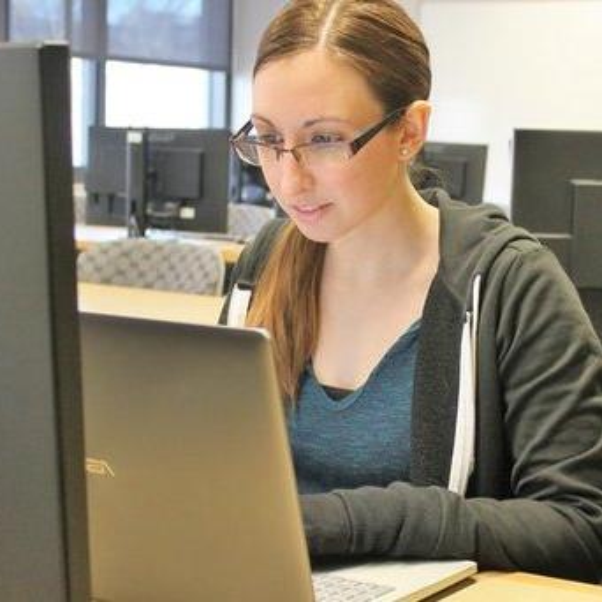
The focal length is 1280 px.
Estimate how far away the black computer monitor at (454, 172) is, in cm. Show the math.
Endpoints: (420, 158), (487, 158)
Physical size ≈ 23.7 cm
Size in pixels = 487 - 420 = 67 px
Distance from the camera = focal length · physical size / size in pixels = 1280 · 23.7 / 67 = 452.8 cm
